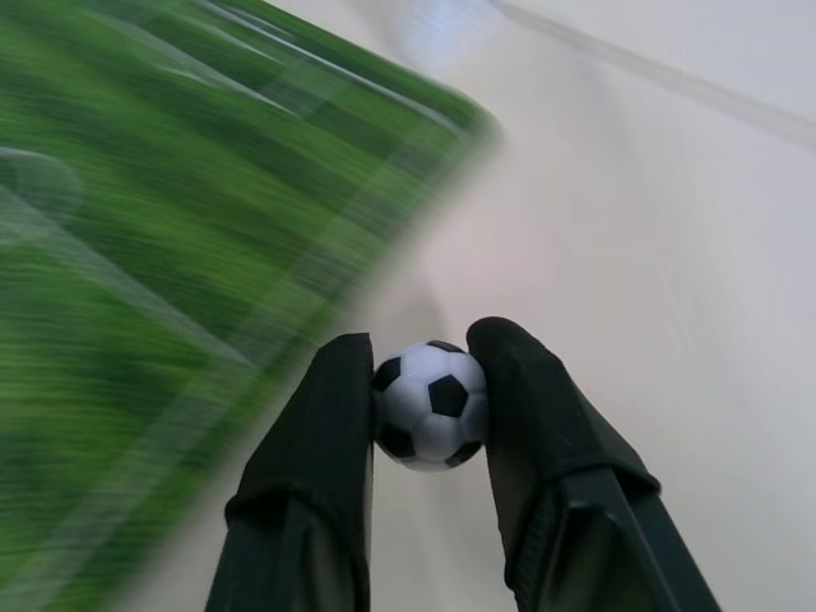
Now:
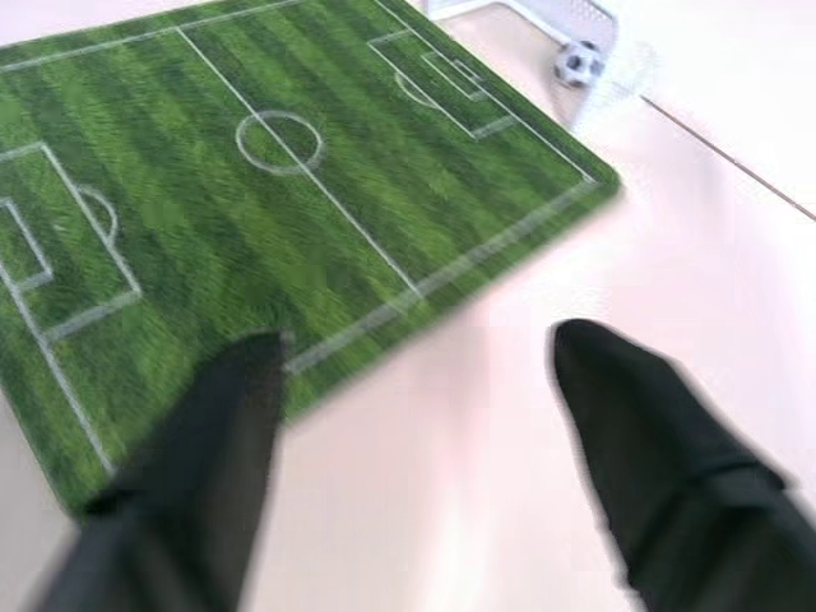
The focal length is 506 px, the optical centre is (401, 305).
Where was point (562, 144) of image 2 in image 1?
[390, 79]
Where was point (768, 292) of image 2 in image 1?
[691, 196]
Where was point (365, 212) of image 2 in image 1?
[128, 259]
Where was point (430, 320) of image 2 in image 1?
[254, 394]
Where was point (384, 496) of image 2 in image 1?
out of view
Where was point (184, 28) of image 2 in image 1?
out of view
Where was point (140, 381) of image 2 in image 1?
out of view
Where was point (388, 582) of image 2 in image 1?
out of view
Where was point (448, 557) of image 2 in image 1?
out of view
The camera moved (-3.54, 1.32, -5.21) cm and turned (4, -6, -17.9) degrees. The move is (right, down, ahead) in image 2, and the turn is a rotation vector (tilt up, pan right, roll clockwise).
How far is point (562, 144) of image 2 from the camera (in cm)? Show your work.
Match in image 1: (390, 79)
Lens distortion: small
Corrected for the turn = (390, 79) rotated by (-4, 6, 17.9) degrees = (505, 133)
Disparity in x = 505 - 562 = -57 px
Pixels from centre = 505 - 401 = 104 px
Depth = (focal length · move right - pixels from centre · move ahead) / disparity = (506 · (-3.54) - 104 · (-5.21)) / (-57) = (-1791.24 - (-541.84)) / (-57) = -1249.4 / (-57) = 21.9 cm
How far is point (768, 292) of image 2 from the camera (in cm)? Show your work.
Match in image 1: (691, 196)
Lens distortion: small
Corrected for the turn = (691, 196) rotated by (-4, 6, 17.9) degrees = (779, 334)
Disparity in y = 334 - 292 = 42 px
Pixels from centre = 334 - 305 = 29 px
Depth = (focal length · move down - pixels from centre · move ahead) / disparity = (506 · 1.32 - 29 · (-5.21)) / 42 = (667.92 - (-151.09)) / 42 = 819.01 / 42 = 19.5 cm
